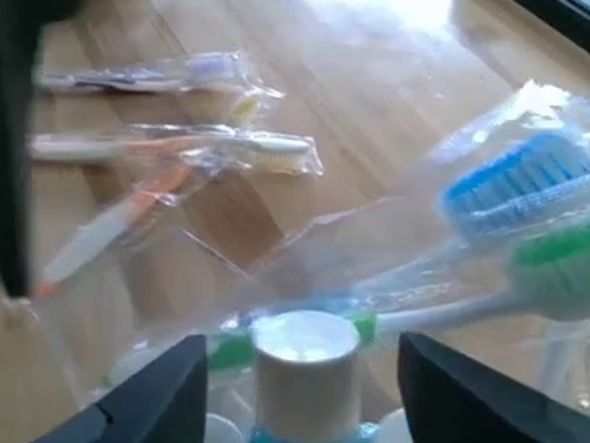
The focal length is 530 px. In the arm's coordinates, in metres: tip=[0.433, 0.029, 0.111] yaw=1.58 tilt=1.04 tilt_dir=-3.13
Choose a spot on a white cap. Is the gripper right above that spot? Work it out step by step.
White cap: at (307, 341)
Going straight down, the gripper lands at: (312, 351)
Gap right in the image ≈ -0.003 m
Gap up in the image ≈ -0.005 m
Image right, in the arm's axes = (cos(yaw), sin(yaw)) = (cos(1.58), sin(1.58)) = (-0.009, 1.000)
Image up, in the arm's axes = (-sin(yaw), cos(yaw)) = (-1.000, -0.009)
Move = gap right * image right + gap up * image up = -0.003 * (-0.009, 1.000) + (-0.005) * (-1.000, -0.009) = (0.005, -0.003) m
Target = tip + move = (0.433, 0.029) + (0.005, -0.003) = (0.438, 0.026) m
Length of the move = sqrt(0.005^2 + (-0.003)^2) = 0.006 m
Lined up (within 0.02 m)? 0.006 < 0.02, so yes
